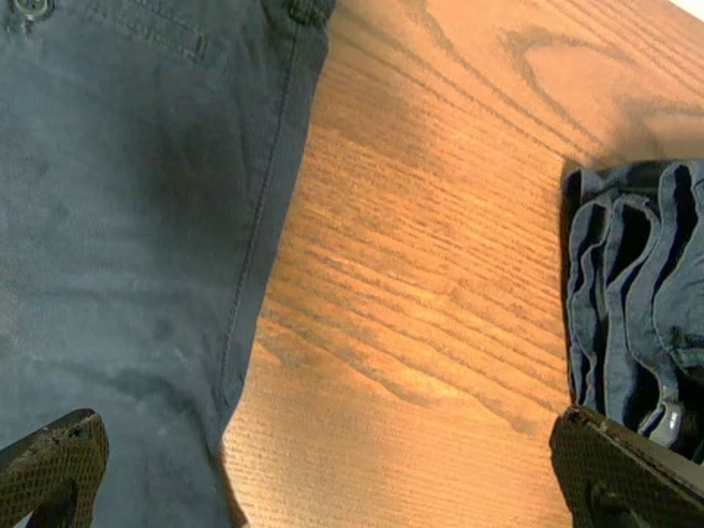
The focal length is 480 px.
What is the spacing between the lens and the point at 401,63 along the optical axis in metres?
0.31

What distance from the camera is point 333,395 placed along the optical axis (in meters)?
0.28

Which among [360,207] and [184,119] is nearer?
[184,119]

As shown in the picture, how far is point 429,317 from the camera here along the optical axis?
0.30m

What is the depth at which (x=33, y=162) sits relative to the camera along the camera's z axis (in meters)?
0.19

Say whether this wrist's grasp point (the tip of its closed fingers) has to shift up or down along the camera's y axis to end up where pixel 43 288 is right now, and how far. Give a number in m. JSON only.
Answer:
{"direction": "up", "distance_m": 0.024}

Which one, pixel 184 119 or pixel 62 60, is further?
pixel 184 119

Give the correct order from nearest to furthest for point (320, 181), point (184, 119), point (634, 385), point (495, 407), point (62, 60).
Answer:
point (62, 60), point (184, 119), point (320, 181), point (495, 407), point (634, 385)

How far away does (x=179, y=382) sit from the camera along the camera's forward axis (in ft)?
0.76

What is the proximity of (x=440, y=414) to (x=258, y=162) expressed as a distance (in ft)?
0.62

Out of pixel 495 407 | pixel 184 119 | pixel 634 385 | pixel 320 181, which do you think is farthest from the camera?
pixel 634 385

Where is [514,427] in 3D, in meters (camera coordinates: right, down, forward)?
(0.107, 0.109, 0.319)

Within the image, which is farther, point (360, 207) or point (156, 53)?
point (360, 207)

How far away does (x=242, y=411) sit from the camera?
26.3 cm

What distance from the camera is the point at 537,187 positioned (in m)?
0.33

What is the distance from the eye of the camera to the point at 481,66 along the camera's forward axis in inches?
12.78

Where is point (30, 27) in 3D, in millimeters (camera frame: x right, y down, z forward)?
(-132, -97, 188)

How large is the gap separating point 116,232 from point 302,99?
126 millimetres

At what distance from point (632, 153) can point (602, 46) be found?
0.271 ft

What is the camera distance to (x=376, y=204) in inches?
11.62

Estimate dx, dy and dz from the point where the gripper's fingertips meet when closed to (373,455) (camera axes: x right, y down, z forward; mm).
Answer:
(18, 81, 192)

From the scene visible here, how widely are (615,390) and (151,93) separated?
1.108 feet

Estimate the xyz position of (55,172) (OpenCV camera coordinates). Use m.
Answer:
(-0.122, -0.038, 0.190)

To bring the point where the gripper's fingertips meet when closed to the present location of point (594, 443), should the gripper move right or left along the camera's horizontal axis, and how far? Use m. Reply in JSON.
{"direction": "right", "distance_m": 0.047}

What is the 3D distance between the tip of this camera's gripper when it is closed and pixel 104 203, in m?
0.16

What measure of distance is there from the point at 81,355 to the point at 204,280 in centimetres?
6.4

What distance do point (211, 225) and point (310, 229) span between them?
0.06 meters
